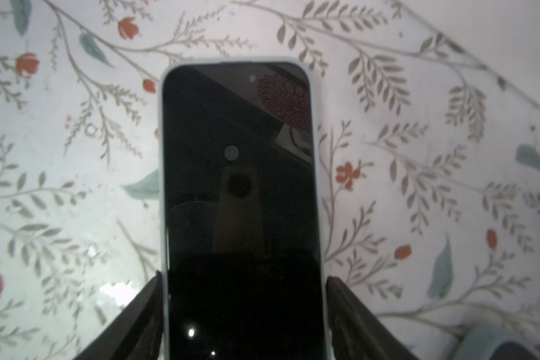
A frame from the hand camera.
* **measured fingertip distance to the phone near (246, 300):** 0.2 in.
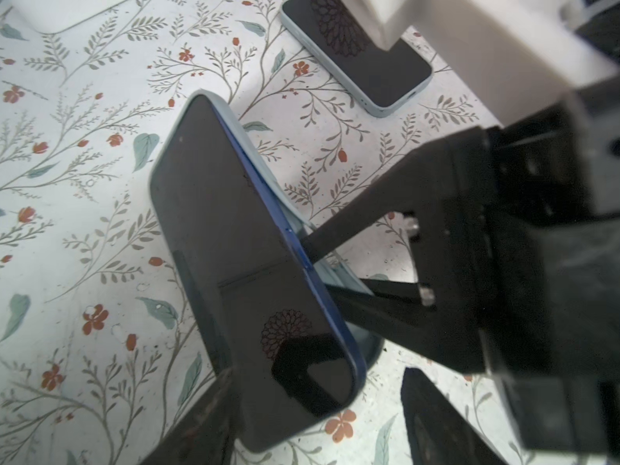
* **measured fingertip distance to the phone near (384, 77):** 9.1 in.
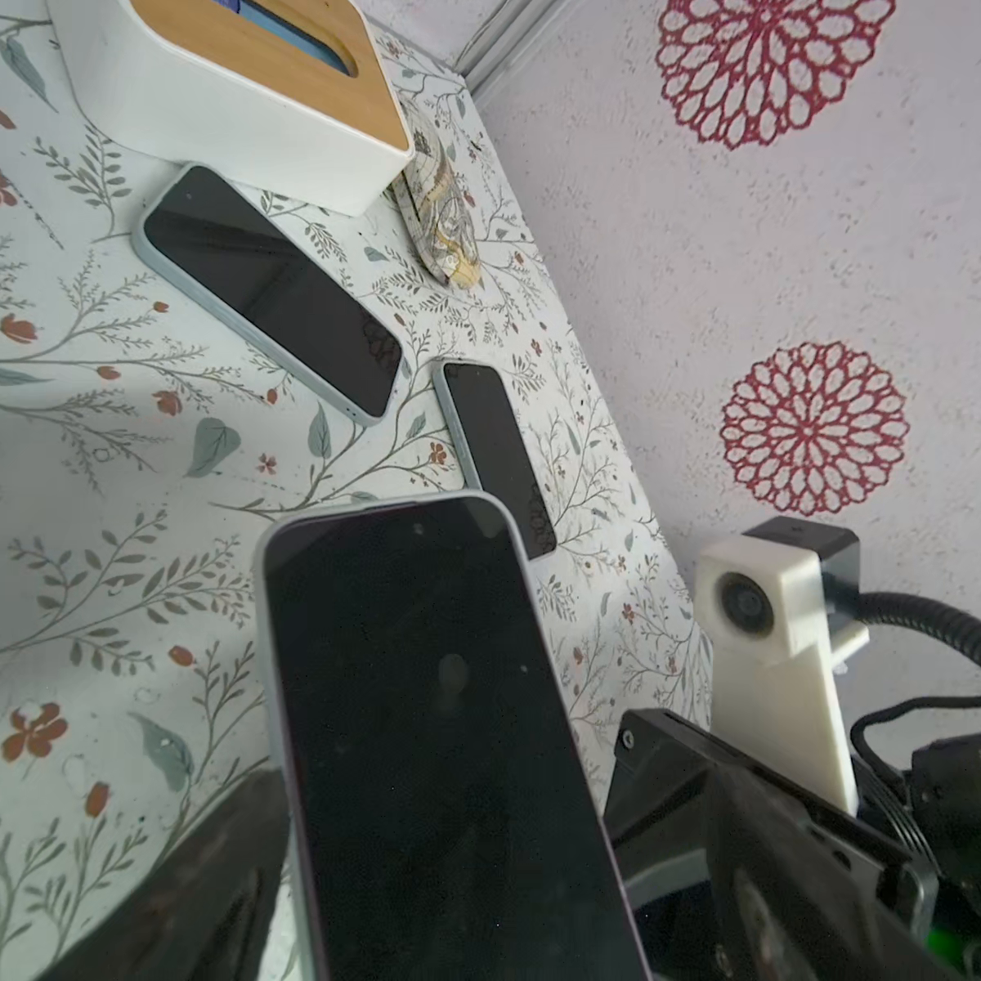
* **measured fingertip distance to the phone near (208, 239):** 11.4 in.
